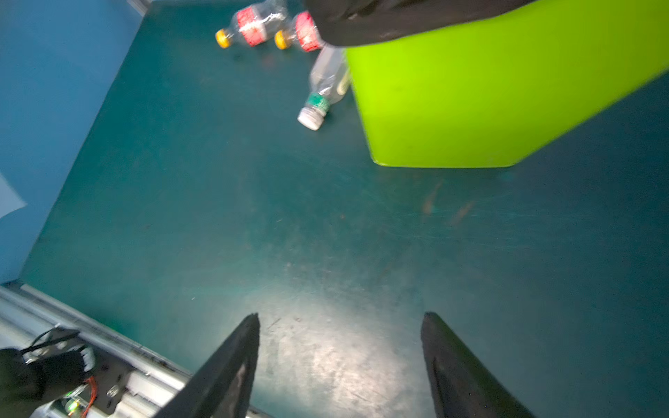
- EE vertical move in image to aim at the tall lime-green plastic bin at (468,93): up
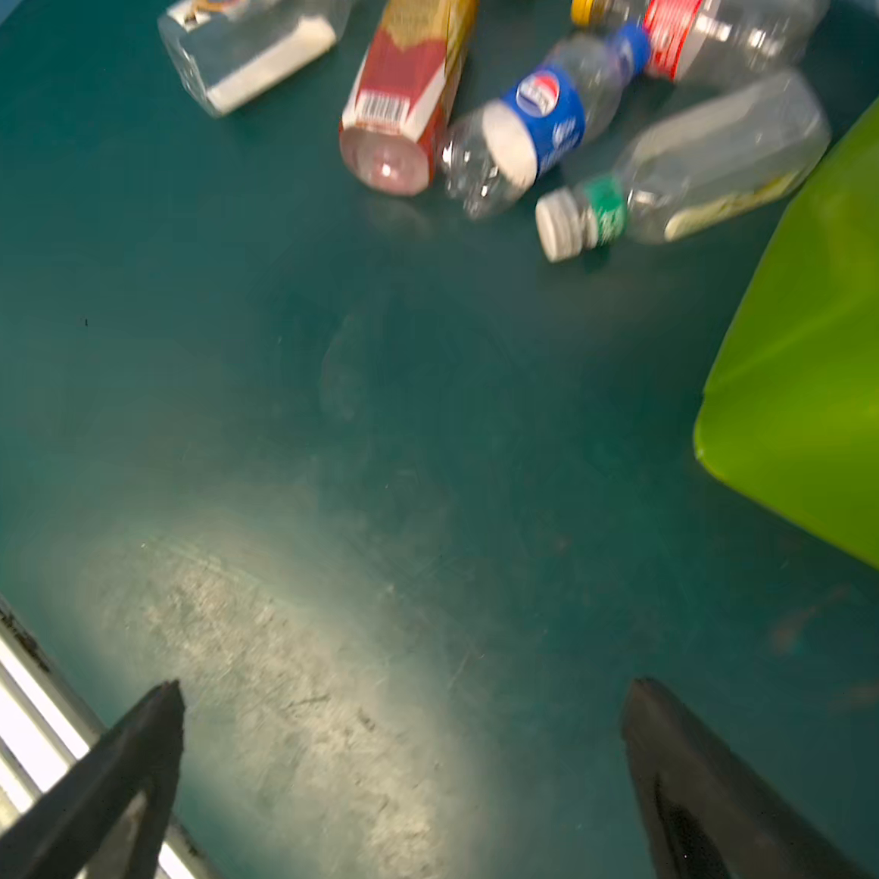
- EE vertical move in image to aim at the white cap at (559,219): up
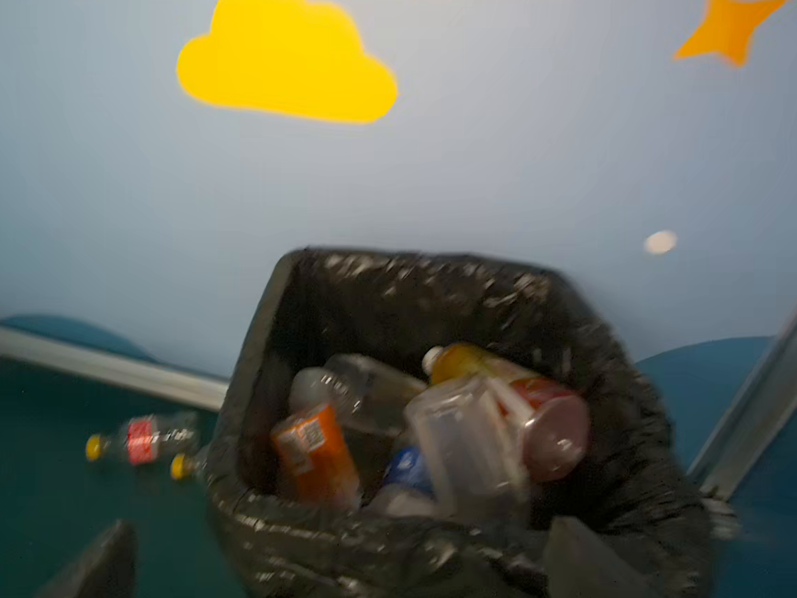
- EE vertical move in image to aim at the black bag at (350,569): down
